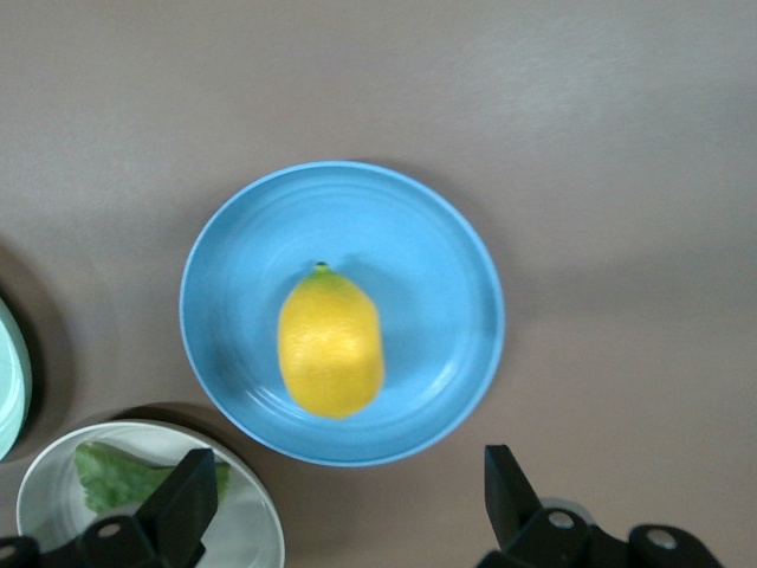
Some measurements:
1. If you extend the line from the wrinkled green lettuce leaf through the lemon beyond the lemon, does it keep heading right or left horizontally?
right
2. If the lemon were nudged slightly leftward in the image, would it get farther sideways from the wrinkled green lettuce leaf?
no
3. If y grows downward from the top of the photo, does the lemon have a bigger y than the wrinkled green lettuce leaf?
no
4. If the ratio of the length of the lemon to the length of the blue plate at 367,219 were reported as greater than 1, would that be an error?
yes
